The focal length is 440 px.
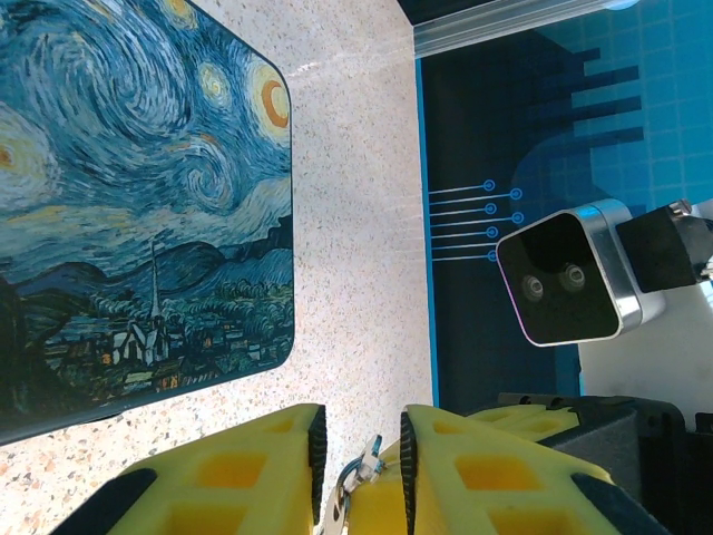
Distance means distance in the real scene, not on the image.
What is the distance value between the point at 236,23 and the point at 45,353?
259 mm

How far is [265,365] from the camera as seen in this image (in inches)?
6.69

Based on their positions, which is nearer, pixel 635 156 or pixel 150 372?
pixel 150 372

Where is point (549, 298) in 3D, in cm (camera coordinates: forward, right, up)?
(14.6, 6.6, -1.1)

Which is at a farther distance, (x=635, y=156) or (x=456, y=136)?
(x=456, y=136)

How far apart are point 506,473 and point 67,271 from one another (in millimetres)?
104

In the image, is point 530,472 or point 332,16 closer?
point 530,472

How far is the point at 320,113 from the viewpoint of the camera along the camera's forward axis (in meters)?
0.38

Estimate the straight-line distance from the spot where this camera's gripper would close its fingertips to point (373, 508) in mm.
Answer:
19

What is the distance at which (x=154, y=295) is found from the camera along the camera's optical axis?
0.12 metres

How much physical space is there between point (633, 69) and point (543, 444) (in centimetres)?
68.4

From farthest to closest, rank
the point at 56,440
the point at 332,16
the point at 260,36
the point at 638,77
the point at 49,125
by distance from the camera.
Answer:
1. the point at 638,77
2. the point at 332,16
3. the point at 260,36
4. the point at 56,440
5. the point at 49,125

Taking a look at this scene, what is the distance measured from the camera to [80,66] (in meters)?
0.11

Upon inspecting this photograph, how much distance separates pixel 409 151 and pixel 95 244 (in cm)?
54.4

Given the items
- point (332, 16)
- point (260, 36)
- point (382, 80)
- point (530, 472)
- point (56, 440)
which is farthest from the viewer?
point (382, 80)

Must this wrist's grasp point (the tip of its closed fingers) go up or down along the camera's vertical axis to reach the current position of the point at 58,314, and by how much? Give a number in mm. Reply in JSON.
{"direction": "up", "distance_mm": 23}

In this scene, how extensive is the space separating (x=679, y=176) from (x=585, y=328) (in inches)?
22.82

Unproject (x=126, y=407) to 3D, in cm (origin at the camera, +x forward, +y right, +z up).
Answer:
(11.5, -6.2, -3.8)

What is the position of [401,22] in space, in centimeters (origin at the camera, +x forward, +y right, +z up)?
(61.7, 6.5, 34.9)

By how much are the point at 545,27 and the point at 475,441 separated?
0.74 m

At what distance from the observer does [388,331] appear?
19.37 inches

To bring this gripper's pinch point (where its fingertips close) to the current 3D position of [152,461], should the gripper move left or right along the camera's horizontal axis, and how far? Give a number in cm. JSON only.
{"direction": "left", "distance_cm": 3.2}

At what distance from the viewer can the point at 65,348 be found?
101mm

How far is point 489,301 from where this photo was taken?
0.67 m

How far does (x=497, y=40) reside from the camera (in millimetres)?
677

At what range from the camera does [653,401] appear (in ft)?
0.37

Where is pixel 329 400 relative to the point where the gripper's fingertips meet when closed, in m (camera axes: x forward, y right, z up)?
(0.268, -0.024, -0.077)
